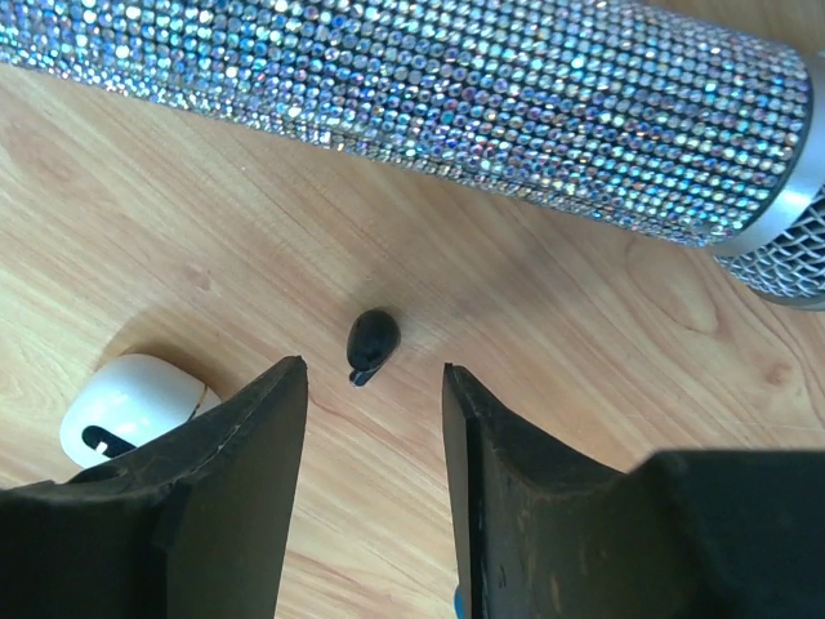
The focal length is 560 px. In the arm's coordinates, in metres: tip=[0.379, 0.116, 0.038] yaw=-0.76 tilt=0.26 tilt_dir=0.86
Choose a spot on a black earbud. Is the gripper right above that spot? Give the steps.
Black earbud: at (374, 332)
Spot straight below the gripper: (374, 343)
Error right in the picture ≈ 0.000 m
Error up in the picture ≈ 0.001 m
Picture right, in the arm's axes = (cos(yaw), sin(yaw)) = (cos(-0.76), sin(-0.76)) = (0.725, -0.689)
Picture up, in the arm's axes = (-sin(yaw), cos(yaw)) = (0.689, 0.725)
Move = error right · picture right + error up · picture up = 0.000 · (0.725, -0.689) + 0.001 · (0.689, 0.725) = (0.001, 0.001) m
New position = tip + move = (0.379, 0.116) + (0.001, 0.001) = (0.380, 0.117) m
Length of the move = √(0.001² + 0.001²) = 0.001 m
Lined up (within 0.02 m)? 0.001 < 0.02, so yes
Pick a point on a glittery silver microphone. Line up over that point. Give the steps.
Glittery silver microphone: at (602, 108)
Spot straight below the gripper: (374, 343)
Error right in the picture ≈ 0.041 m
Error up in the picture ≈ 0.075 m
Picture right, in the arm's axes = (cos(yaw), sin(yaw)) = (cos(-0.76), sin(-0.76)) = (0.725, -0.689)
Picture up, in the arm's axes = (-sin(yaw), cos(yaw)) = (0.689, 0.725)
Move = error right · picture right + error up · picture up = 0.041 · (0.725, -0.689) + 0.075 · (0.689, 0.725) = (0.081, 0.026) m
New position = tip + move = (0.379, 0.116) + (0.081, 0.026) = (0.460, 0.142) m
Length of the move = √(0.081² + 0.026²) = 0.085 m
Lined up to begin with (within 0.02 m)? 0.085 ≥ 0.02, so no
